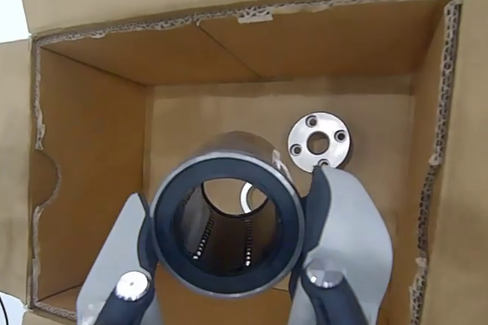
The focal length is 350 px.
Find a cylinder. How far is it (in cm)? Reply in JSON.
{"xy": [223, 249], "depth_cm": 13.2}
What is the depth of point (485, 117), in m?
0.16
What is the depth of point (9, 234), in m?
0.30
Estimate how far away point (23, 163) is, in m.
0.29
